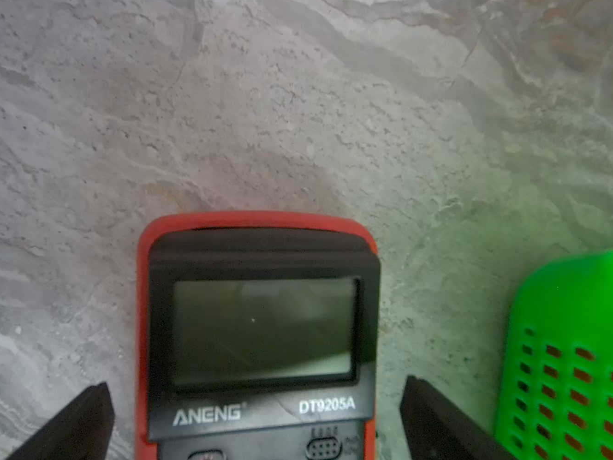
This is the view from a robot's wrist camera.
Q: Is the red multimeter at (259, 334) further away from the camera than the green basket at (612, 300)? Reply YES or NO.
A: NO.
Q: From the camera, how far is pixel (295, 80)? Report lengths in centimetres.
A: 13.8 centimetres.
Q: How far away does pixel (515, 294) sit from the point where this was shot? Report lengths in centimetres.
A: 16.7 centimetres.
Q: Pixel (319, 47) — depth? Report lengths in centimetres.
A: 14.0 centimetres.
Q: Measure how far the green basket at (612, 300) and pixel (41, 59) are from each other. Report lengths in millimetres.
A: 225 millimetres.
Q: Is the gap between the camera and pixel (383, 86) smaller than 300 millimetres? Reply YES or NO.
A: YES.
